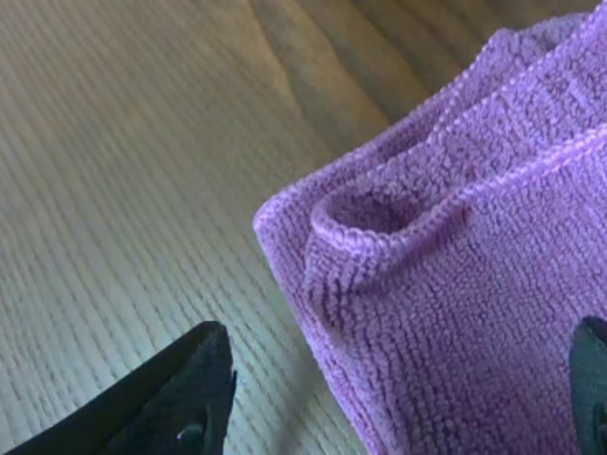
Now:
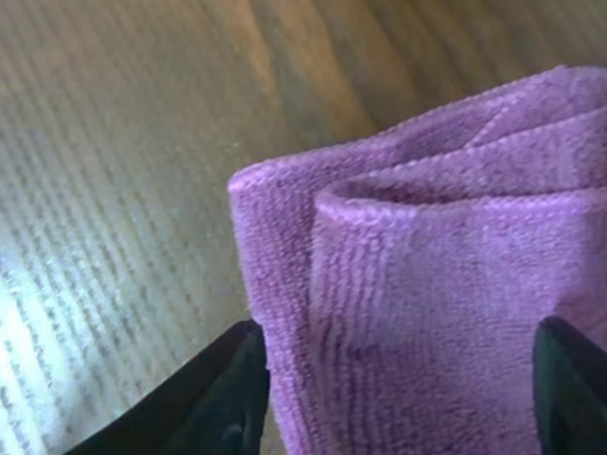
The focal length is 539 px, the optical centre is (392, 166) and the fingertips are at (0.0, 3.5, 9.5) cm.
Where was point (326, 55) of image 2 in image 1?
[333, 63]
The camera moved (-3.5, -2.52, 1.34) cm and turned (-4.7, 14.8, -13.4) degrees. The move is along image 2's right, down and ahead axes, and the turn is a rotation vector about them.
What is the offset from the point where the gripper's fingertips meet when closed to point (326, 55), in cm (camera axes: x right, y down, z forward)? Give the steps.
In image 1: (333, 63)
Lens distortion: small
With the camera's turn undone = (333, 63) rotated by (4.7, -14.8, 13.4) degrees = (217, -20)
Shift in x = 217 - 326 = -109 px
Pixels from centre = 217 - 392 = -175 px
Depth = (focal length * move right - pixels from centre * move ahead) / shift = (539 * (-3.5) - (-175) * 1.34) / (-109) = (-1886.5 - (-234.5)) / (-109) = -1652 / (-109) = 15.2 cm
Right of the camera = (x - centre x) * depth / focal length = (326 - 392) * 15.2 / 539 = -1.9 cm
Down from the camera = (y - centre y) * depth / focal length = (55 - 166) * 15.2 / 539 = -3.1 cm
Offset = (right, down, depth) - fingertips = (-1.9, -3.1, 15.2) - (0.0, 3.5, 9.5) = (-1.9, -6.6, 5.7) cm
If I closed now, would that point be between the fingertips? no
